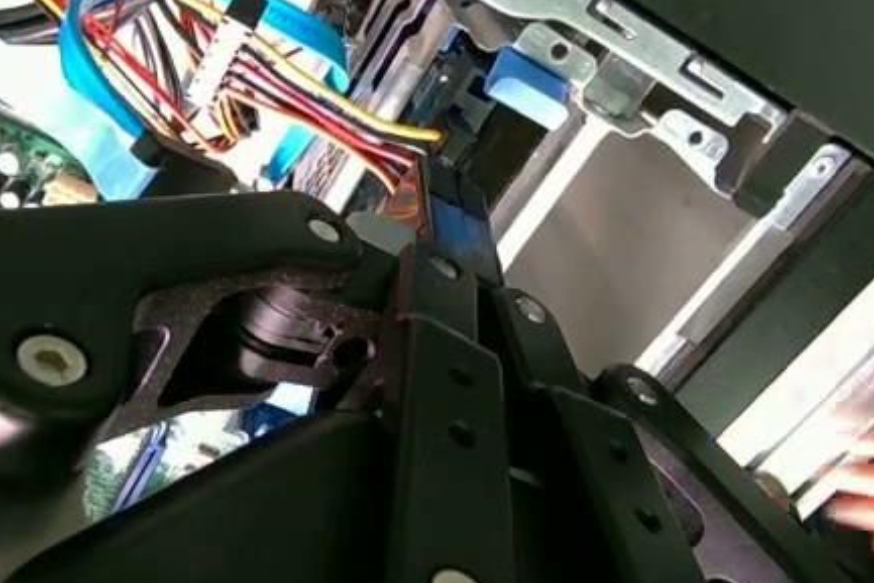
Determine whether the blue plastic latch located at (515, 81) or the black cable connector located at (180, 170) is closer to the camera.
black cable connector

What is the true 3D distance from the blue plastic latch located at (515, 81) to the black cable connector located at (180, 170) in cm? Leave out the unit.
7.0

